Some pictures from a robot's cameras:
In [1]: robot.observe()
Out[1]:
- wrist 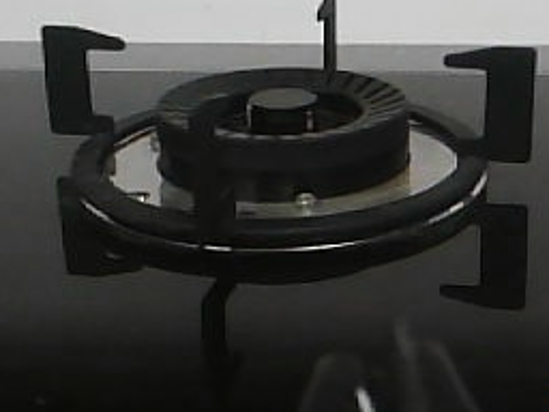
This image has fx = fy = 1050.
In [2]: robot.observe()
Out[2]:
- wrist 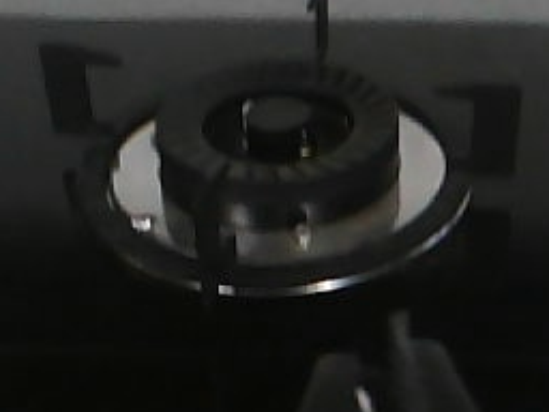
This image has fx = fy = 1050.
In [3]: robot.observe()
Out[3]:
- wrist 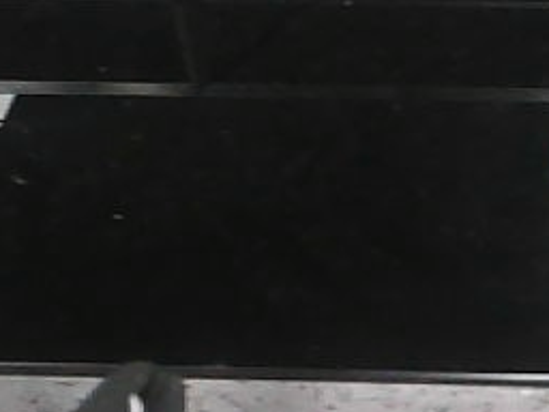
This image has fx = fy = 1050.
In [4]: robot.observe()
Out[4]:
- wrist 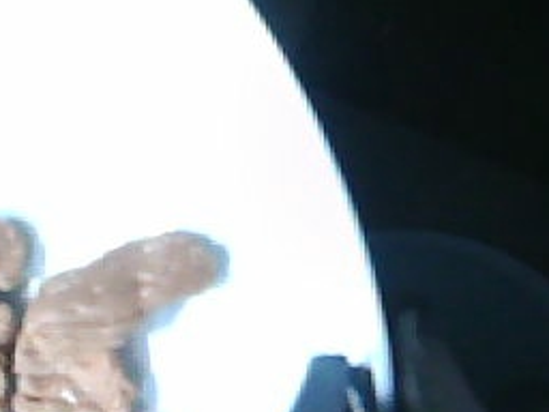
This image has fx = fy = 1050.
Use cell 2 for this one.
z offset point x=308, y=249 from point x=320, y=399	330 millimetres
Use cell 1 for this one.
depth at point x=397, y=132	433 millimetres
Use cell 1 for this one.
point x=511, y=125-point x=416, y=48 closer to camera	point x=511, y=125
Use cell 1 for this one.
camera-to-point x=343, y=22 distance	719 millimetres
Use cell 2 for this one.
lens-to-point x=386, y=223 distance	442 millimetres
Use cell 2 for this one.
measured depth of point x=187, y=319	416 millimetres
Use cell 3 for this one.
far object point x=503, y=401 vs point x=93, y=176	point x=93, y=176
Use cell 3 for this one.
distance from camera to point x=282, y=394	255 millimetres
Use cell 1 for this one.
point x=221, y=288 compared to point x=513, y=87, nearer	point x=221, y=288
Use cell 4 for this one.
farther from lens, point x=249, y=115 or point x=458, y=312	point x=458, y=312
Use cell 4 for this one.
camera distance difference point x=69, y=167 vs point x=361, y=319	27 millimetres
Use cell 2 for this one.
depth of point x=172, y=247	441 millimetres
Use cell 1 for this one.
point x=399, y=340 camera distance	325 millimetres
